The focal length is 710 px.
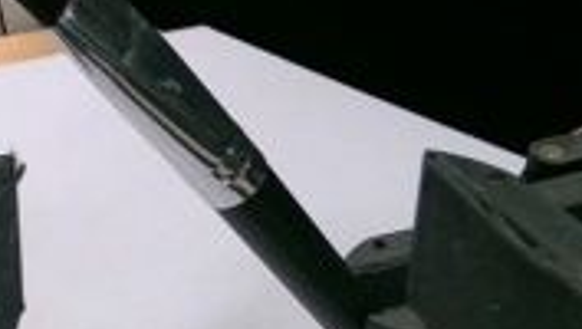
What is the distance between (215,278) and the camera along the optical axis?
1.116 ft

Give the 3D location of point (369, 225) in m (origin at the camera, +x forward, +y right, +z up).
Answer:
(0.427, 0.043, -0.035)

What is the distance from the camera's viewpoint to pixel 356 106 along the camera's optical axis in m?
0.604

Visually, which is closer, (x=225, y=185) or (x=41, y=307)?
(x=225, y=185)

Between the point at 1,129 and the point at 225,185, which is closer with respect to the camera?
the point at 225,185

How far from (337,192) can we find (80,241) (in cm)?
17.6

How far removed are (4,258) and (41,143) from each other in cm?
34.2

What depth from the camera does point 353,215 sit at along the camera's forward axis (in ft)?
1.421

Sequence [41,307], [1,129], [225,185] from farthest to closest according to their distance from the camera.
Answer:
[1,129] > [41,307] > [225,185]

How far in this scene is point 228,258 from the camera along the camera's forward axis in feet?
1.176

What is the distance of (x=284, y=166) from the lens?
468 millimetres

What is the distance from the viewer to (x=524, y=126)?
3.768ft

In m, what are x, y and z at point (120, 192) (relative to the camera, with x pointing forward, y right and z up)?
(0.387, -0.095, -0.016)

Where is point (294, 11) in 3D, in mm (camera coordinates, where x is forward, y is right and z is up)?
(1416, 1, 298)

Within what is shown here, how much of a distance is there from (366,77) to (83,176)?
988 mm

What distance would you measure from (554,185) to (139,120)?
11.4 cm

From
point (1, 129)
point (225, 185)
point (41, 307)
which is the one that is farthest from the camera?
point (1, 129)

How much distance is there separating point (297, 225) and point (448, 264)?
31 millimetres

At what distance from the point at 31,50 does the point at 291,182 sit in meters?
0.288

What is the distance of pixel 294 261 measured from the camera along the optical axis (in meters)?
0.127

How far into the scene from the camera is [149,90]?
0.096 m

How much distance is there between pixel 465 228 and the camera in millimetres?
96
